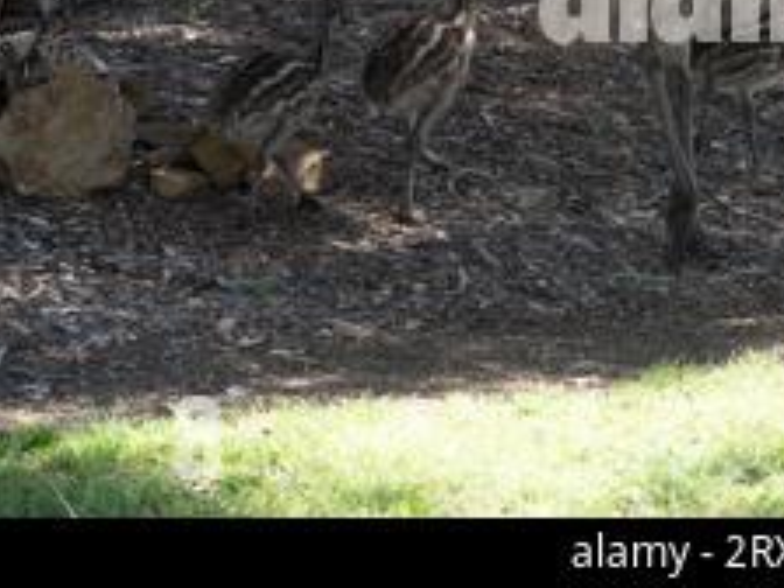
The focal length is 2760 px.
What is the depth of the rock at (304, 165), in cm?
1037.5
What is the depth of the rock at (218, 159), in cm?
1015.6
